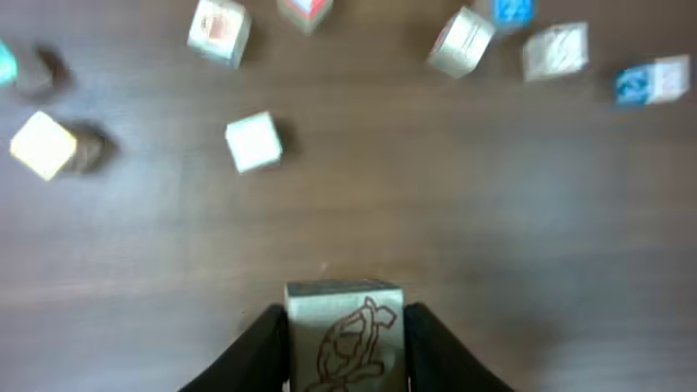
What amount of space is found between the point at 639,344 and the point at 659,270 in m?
0.075

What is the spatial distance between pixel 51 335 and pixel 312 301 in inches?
11.73

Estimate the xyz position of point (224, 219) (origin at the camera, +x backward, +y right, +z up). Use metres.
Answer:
(-0.278, -0.098, -0.018)

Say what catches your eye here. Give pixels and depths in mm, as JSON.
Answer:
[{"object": "pale cube", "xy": [343, 326], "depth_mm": 83}]

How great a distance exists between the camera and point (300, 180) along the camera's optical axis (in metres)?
0.283

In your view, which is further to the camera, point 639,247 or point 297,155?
point 639,247

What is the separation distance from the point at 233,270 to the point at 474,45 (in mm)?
253

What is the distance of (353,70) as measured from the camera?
28.2cm

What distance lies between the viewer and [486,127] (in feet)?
0.987

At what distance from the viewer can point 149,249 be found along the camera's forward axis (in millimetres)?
272

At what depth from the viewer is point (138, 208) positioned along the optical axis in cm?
26.9

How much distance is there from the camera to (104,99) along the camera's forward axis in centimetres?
26.0

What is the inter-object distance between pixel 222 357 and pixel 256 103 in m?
0.238

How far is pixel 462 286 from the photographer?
1.015 ft

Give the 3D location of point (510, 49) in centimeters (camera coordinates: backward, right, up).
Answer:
(-29.9, 13.6, 12.5)

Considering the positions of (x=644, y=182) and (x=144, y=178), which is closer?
(x=144, y=178)

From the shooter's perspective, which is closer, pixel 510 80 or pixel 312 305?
pixel 312 305

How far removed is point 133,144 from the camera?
265mm
